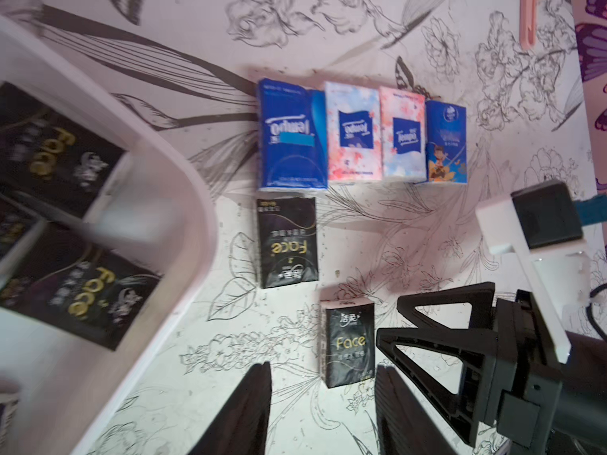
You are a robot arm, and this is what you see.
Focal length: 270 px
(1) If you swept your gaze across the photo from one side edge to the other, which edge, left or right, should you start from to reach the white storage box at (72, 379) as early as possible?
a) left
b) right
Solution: a
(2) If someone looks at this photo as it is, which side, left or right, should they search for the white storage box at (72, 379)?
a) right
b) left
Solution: b
